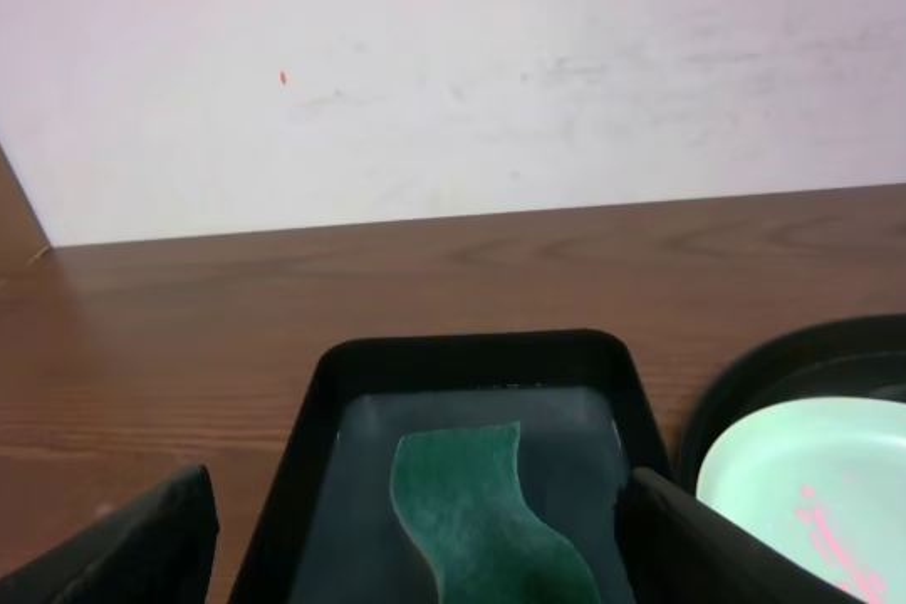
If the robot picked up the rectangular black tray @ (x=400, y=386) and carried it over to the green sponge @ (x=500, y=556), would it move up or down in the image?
down
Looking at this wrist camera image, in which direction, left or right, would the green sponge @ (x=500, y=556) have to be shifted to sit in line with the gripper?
left
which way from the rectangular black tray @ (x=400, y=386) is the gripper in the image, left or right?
right
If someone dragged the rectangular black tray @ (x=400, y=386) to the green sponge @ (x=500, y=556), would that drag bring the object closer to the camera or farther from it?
closer
